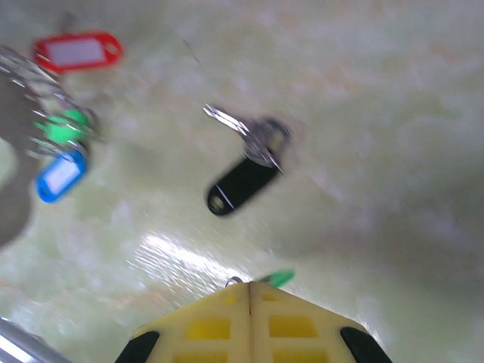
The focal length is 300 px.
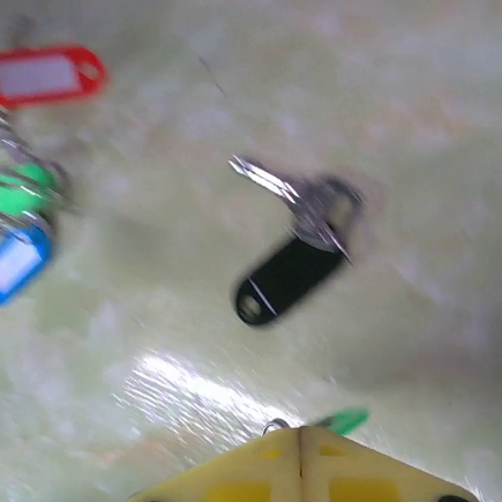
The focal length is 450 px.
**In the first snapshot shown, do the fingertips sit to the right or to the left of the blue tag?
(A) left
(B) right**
B

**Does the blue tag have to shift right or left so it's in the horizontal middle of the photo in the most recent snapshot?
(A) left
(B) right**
B

